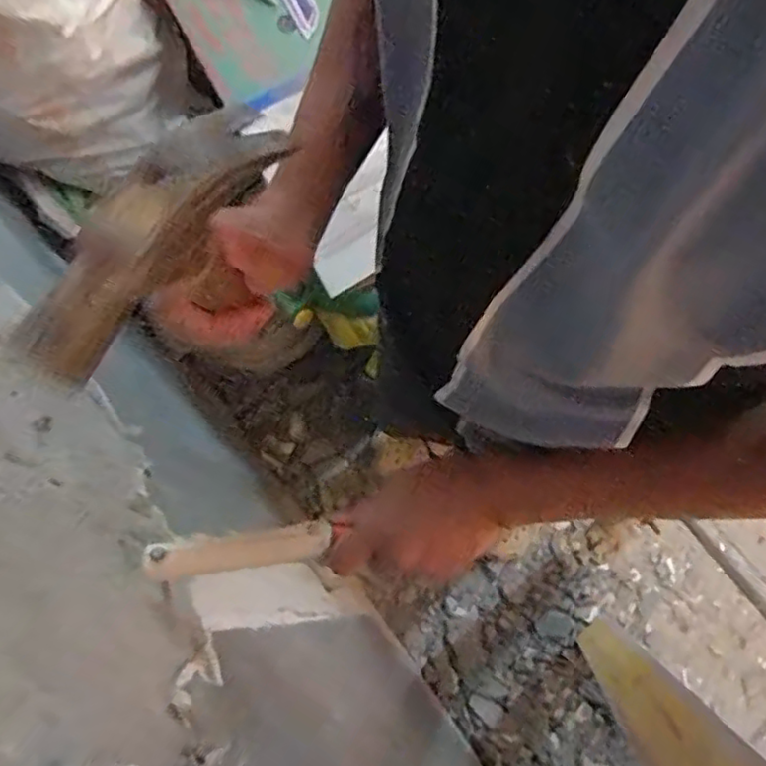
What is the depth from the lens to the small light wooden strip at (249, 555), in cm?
44.2
